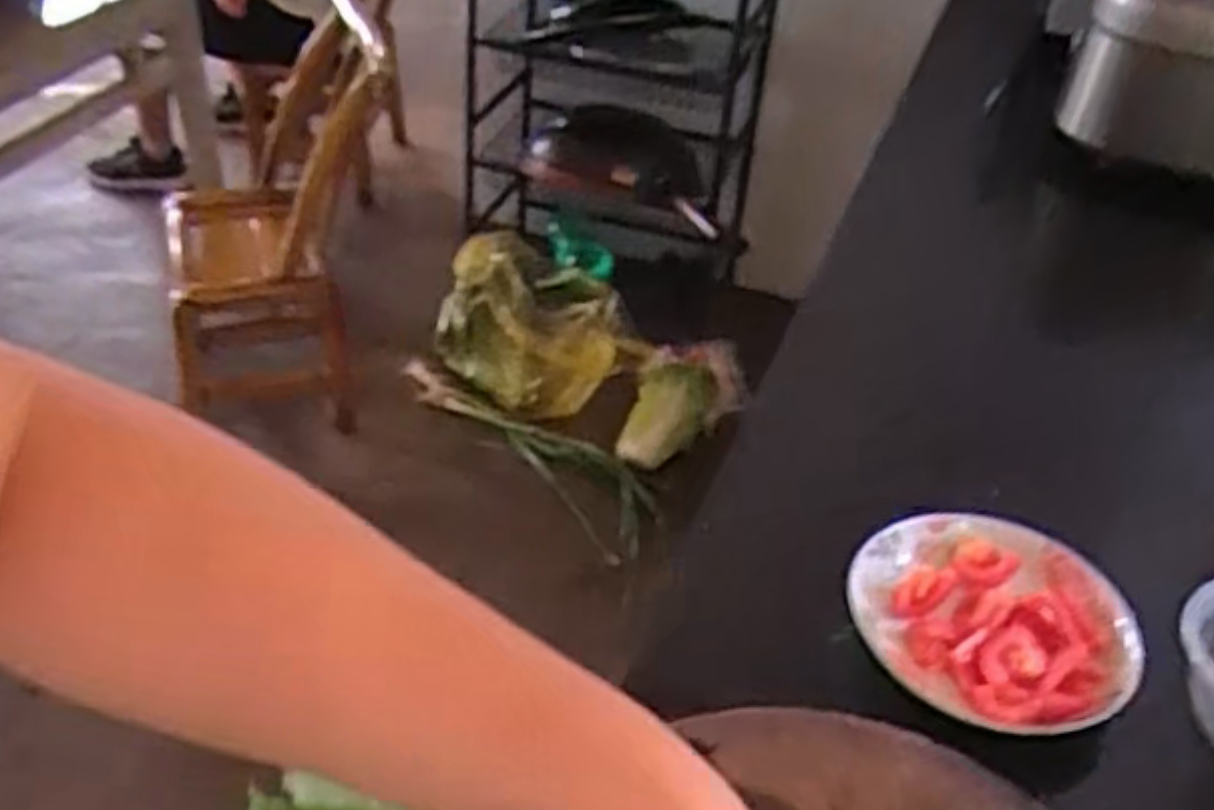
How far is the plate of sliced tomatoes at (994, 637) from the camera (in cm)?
78.2
